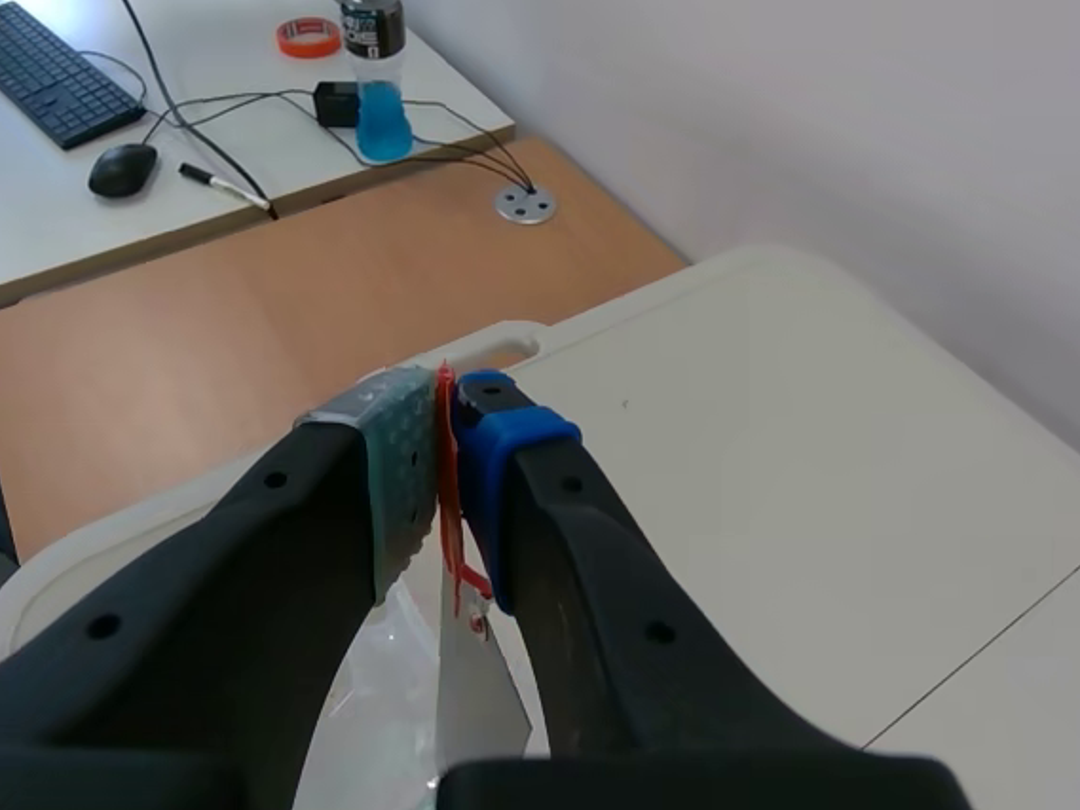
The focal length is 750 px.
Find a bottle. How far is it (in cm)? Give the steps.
Location: (376, 61)
Opposite edges: (350, 62), (401, 58)
Apparent size = √((401 - 350)² + (62 - 58)²) = 51 px
True size ≈ 5.8 cm
Distance from the camera = focal length · true size / apparent size = 750 · 5.8 / 51 = 85.3 cm
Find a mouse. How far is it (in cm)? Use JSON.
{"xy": [122, 167], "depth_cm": 85.0}
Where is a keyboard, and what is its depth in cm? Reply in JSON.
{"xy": [40, 69], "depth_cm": 99.5}
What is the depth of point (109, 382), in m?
0.69
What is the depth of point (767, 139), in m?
0.67
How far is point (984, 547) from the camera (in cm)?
37.3
